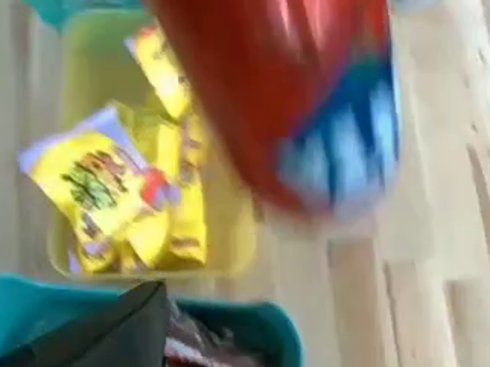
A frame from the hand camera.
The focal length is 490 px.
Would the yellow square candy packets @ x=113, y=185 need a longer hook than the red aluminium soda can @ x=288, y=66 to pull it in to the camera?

yes

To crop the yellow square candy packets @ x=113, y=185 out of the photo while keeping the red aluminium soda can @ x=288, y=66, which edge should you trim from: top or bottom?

bottom

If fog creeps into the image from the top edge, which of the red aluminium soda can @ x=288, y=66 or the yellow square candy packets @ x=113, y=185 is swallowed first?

the red aluminium soda can

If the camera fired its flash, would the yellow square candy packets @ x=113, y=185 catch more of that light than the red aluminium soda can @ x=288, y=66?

no

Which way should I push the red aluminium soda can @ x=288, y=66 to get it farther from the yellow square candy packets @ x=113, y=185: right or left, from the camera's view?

right

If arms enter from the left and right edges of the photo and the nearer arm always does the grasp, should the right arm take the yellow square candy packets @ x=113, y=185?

no

